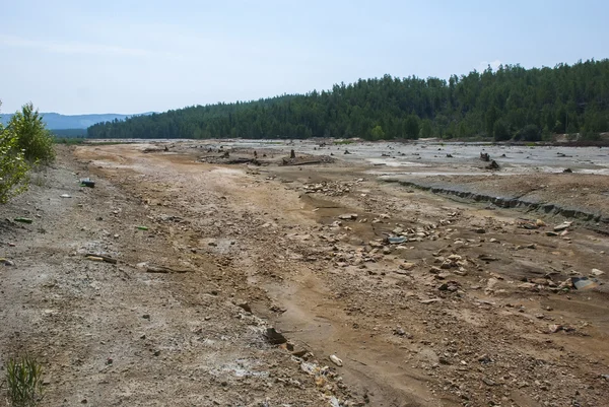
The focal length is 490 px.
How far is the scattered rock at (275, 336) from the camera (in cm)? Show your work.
Opposite edges: (266, 328), (285, 343)
Real span: about 22.9 cm
Span in pixels = sqrt((285 - 266)^2 + (343 - 328)^2) = 24 px
Depth = focal length * real span / span in pixels = 490 * 22.9 / 24 = 467.5 cm
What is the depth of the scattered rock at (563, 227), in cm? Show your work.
Opposite edges: (554, 231), (571, 222)
Real span: about 35.4 cm
Span in pixels = sqrt((571 - 554)^2 + (231 - 222)^2) = 19 px
Depth = focal length * real span / span in pixels = 490 * 35.4 / 19 = 912.9 cm
